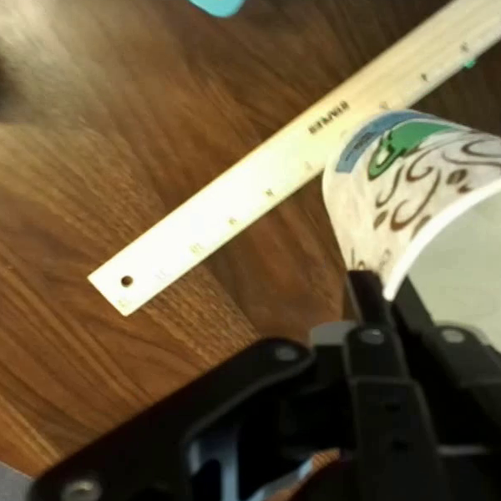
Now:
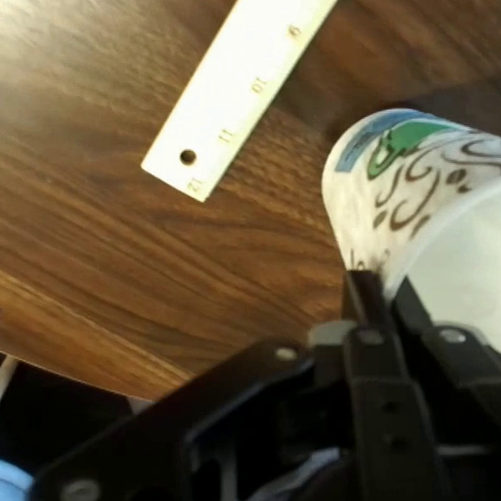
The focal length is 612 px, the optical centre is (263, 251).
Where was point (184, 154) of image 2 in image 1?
[124, 278]
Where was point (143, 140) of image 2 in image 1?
[96, 259]
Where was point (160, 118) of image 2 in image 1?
[116, 248]
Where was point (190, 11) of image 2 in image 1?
[166, 187]
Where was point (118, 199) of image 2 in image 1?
[59, 296]
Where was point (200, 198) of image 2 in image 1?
[124, 313]
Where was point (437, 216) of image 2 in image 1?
moved
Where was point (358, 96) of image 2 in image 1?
[259, 275]
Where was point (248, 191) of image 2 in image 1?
[162, 318]
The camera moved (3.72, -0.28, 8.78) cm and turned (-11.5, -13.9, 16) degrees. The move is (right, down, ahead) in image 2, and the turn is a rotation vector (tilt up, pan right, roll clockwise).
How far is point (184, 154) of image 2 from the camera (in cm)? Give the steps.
Same point in image 1: (124, 278)
Lens distortion: small
Without the rotation = (124, 278) rotated by (11.5, 13.9, -16) degrees = (268, 173)
Disparity in x = 268 − 184 = 84 px
Pixels from centre = 268 − 263 = 5 px
Depth = (focal length × move right − pixels from centre × move ahead) ÷ disparity = (612 × 3.72 − 5 × 8.78) ÷ 84 = (2276.64 − 43.9) ÷ 84 = 2232.74 ÷ 84 = 26.6 cm
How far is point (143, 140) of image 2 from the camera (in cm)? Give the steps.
Same point in image 1: (96, 259)
Lens distortion: small
Without the rotation = (96, 259) rotated by (11.5, 13.9, -16) degrees = (237, 162)
Disparity in x = 237 − 143 = 94 px
Pixels from centre = 237 − 263 = -26 px
Depth = (focal length × move right − pixels from centre × move ahead) ÷ disparity = (612 × 3.72 − (-26) × 8.78) ÷ 94 = (2276.64 − (-228.28)) ÷ 94 = 2504.92 ÷ 94 = 26.6 cm
